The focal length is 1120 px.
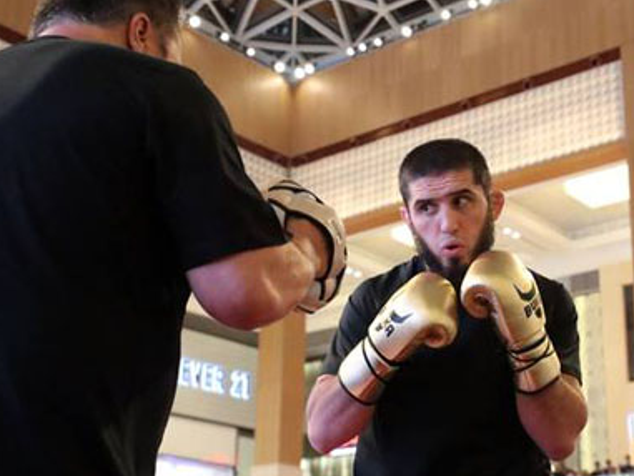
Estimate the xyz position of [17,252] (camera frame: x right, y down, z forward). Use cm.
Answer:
(-37, 2, 138)

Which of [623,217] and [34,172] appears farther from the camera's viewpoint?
[623,217]

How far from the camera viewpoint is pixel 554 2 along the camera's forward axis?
18686 millimetres

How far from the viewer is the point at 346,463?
29531 mm

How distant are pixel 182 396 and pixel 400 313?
26241 millimetres

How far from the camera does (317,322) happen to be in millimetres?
28743

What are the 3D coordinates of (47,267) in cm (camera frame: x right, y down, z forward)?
(-33, 4, 138)

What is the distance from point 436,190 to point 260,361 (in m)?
19.4

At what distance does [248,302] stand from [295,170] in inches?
787

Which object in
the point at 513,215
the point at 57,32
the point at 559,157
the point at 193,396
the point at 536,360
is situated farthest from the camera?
the point at 193,396

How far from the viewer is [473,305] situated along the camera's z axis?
2.44m

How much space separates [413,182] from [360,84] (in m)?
18.5

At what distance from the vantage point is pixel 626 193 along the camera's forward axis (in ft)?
72.0

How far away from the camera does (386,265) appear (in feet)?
82.8

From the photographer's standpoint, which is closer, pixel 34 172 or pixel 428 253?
pixel 34 172

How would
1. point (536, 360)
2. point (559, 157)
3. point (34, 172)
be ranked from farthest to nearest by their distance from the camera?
1. point (559, 157)
2. point (536, 360)
3. point (34, 172)

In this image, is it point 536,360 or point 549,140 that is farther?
point 549,140

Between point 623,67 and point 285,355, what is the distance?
8.27m

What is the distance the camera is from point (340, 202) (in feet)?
67.5

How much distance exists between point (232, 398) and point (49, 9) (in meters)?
28.2

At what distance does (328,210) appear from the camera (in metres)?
1.82

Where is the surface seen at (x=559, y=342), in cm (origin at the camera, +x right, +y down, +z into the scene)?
(59, 25, 271)

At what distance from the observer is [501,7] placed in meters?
19.4
